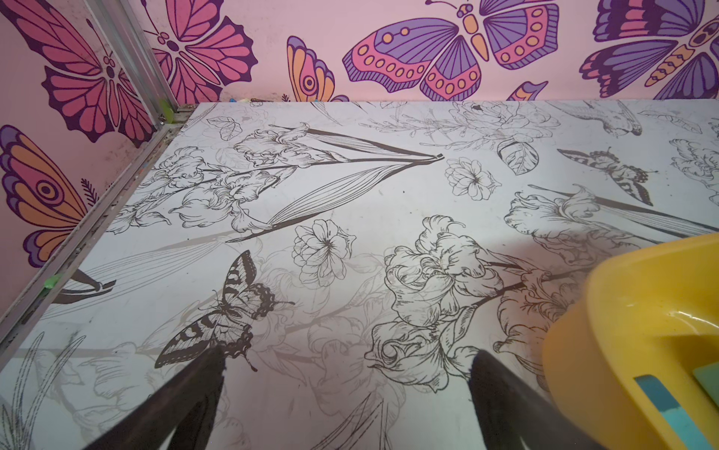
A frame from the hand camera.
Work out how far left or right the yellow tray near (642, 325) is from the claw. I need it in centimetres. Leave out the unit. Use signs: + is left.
-20.2
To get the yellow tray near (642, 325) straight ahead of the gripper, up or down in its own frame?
down
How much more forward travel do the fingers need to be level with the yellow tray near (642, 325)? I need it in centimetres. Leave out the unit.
6.3
